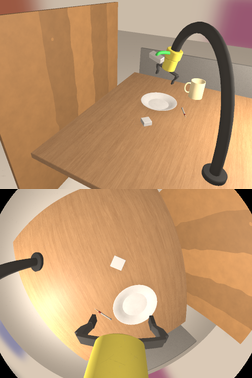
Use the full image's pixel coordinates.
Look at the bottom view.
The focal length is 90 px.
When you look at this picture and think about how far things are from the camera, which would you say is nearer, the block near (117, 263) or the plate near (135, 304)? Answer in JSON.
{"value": "block"}
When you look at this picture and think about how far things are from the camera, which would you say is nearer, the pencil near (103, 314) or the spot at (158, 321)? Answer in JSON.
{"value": "pencil near (103, 314)"}
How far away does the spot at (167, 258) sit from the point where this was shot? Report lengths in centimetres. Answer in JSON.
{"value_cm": 39.1}
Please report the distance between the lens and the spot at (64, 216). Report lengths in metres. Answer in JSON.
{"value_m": 0.244}
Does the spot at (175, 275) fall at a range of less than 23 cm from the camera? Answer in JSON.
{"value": false}
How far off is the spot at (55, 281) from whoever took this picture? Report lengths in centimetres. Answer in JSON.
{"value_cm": 31.5}
